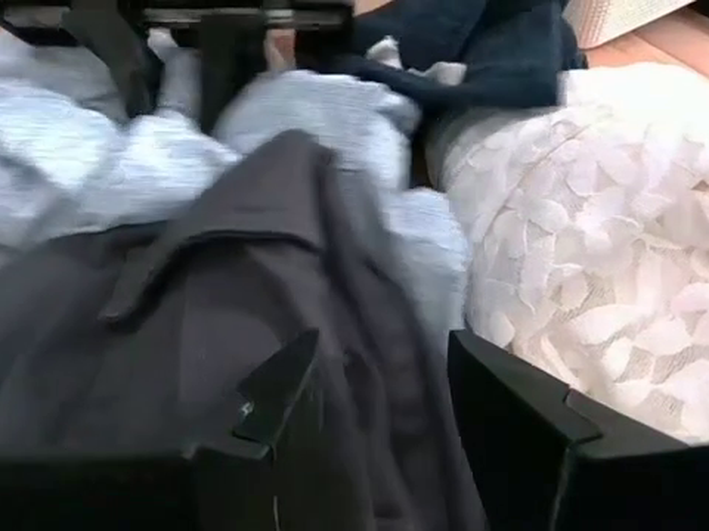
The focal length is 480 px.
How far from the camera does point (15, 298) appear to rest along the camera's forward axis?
6.68 inches

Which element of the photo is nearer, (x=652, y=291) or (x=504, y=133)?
(x=652, y=291)

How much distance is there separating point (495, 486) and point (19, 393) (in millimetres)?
144

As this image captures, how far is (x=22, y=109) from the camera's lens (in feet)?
0.658

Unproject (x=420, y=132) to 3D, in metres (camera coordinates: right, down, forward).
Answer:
(0.036, -0.073, 0.261)

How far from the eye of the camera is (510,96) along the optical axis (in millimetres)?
223

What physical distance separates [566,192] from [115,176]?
0.547 ft

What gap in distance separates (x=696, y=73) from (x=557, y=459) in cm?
46.4

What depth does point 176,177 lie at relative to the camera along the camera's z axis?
18.4cm

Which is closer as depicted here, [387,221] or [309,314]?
[309,314]

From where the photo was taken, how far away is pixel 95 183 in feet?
0.603

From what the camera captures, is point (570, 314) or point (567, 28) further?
point (567, 28)

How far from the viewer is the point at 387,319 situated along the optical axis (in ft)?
0.503

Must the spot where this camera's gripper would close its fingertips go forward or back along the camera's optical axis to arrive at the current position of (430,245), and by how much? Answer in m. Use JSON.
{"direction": "forward", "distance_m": 0.067}

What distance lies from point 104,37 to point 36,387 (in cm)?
15.1

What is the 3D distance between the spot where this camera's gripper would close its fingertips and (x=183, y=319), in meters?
0.063

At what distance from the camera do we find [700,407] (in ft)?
0.529

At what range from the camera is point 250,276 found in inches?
5.50

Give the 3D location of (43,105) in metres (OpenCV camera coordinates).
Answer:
(-0.134, -0.069, 0.203)

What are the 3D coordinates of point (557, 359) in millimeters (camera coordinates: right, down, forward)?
(71, 33, 167)

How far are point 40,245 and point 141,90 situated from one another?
0.078 m

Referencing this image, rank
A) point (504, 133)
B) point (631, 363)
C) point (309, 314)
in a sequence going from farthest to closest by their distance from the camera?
point (504, 133) > point (631, 363) > point (309, 314)

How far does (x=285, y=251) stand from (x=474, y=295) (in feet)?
0.249

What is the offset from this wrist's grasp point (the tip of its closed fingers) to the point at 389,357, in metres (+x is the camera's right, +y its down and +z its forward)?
(0.002, 0.009, 0.039)

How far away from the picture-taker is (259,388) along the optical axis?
0.242ft

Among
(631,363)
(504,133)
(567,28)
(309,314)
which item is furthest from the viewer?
(567,28)

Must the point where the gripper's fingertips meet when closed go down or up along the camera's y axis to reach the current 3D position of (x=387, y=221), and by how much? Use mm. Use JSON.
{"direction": "up", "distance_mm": 35}
